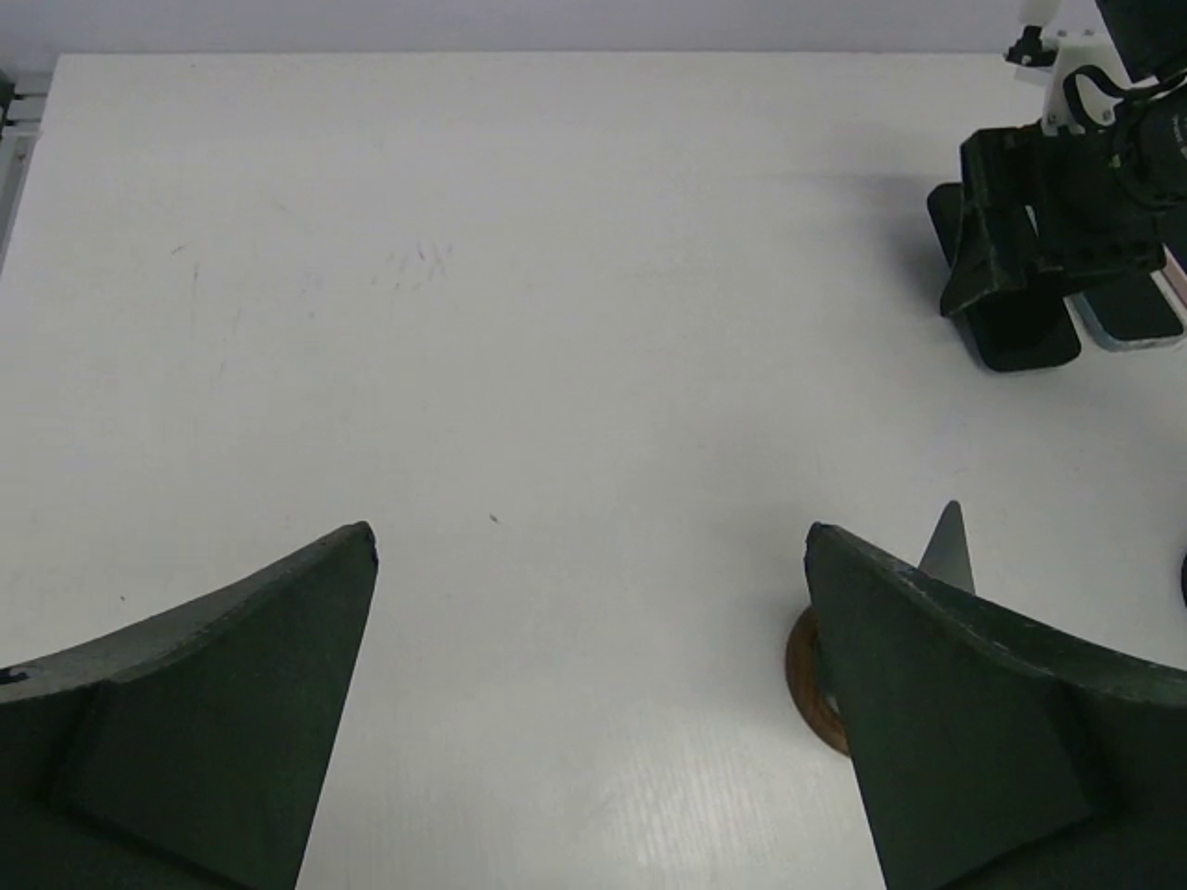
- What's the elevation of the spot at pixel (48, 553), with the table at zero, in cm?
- 0.0 cm
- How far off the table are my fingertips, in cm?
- 25.1 cm
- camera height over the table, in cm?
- 39.1 cm
